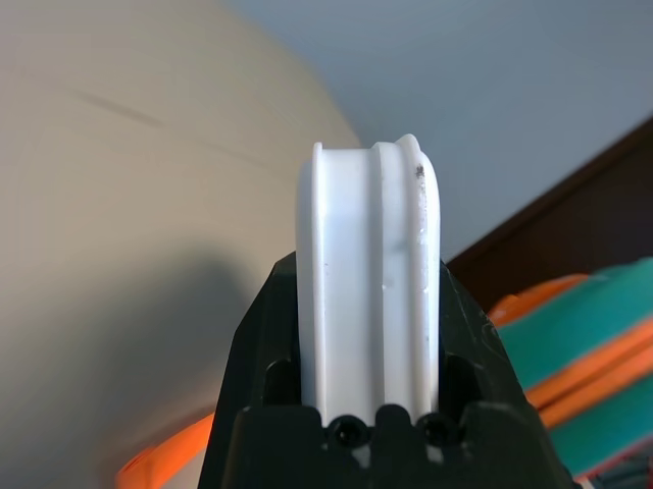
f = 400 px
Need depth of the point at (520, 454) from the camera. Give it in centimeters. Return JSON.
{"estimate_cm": 6.0}
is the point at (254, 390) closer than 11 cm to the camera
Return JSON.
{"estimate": true}
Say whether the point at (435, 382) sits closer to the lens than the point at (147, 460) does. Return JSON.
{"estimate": true}
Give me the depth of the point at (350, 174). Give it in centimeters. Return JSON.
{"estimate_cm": 8.5}
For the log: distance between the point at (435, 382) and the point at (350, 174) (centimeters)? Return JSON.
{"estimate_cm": 4.5}
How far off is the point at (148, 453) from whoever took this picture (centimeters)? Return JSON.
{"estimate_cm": 19.9}
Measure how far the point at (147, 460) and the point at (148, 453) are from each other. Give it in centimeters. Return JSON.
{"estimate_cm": 0.4}
